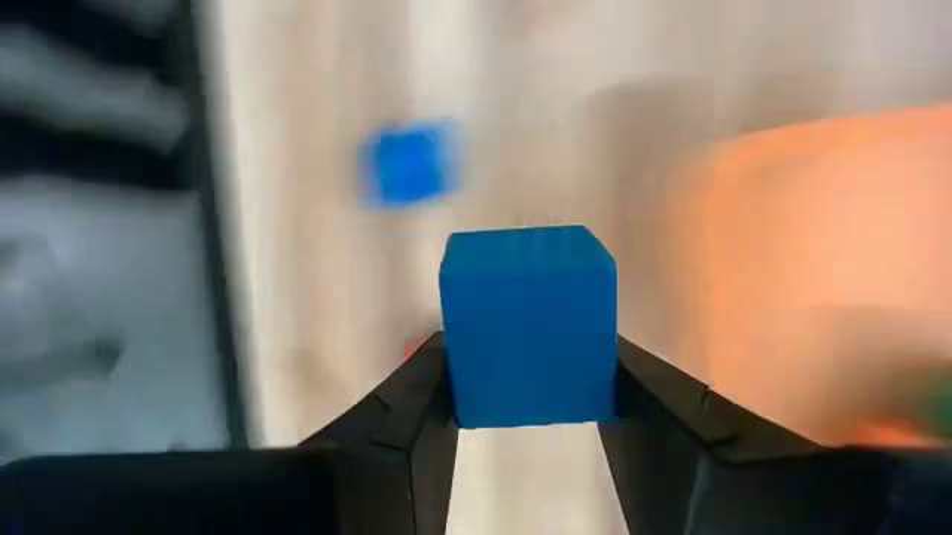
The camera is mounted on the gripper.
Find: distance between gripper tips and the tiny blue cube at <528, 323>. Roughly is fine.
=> 1 inch
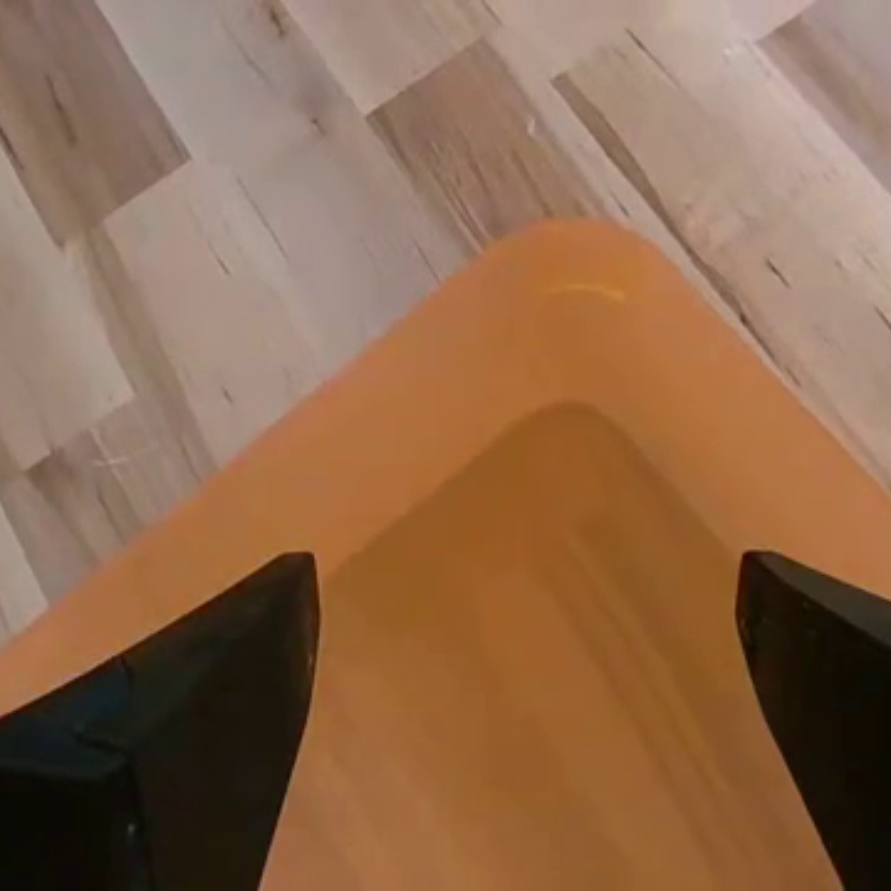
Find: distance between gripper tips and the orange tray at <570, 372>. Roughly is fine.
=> 4 inches
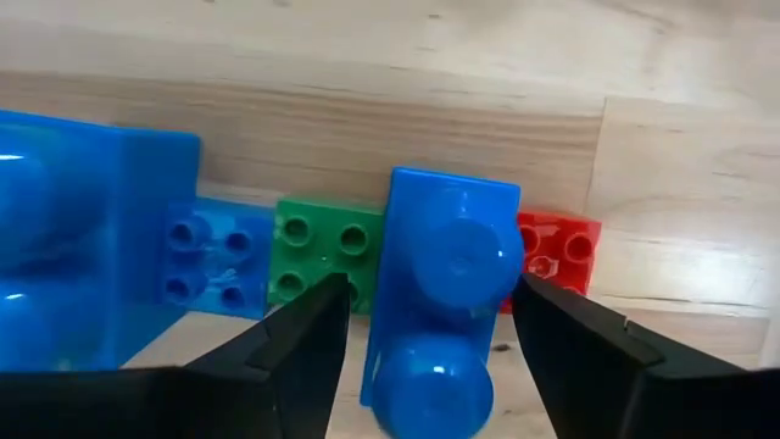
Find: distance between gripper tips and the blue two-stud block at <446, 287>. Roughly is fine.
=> 1 inch
